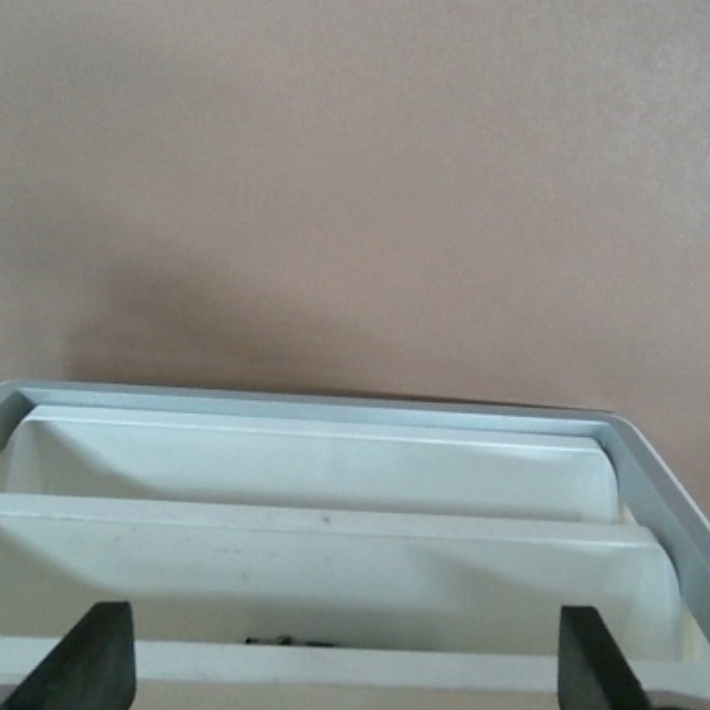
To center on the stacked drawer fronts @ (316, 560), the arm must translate left.
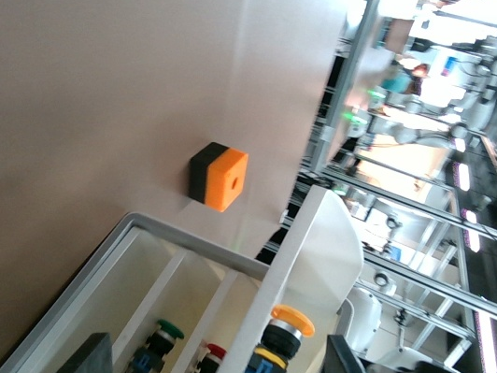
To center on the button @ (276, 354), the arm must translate right.
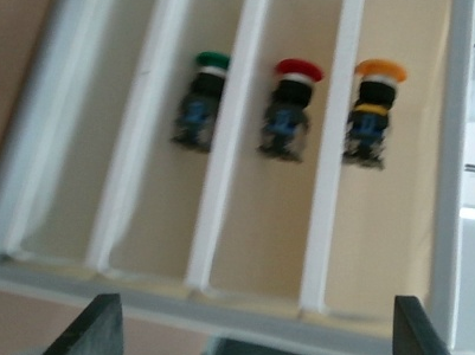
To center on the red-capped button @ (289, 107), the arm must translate right.
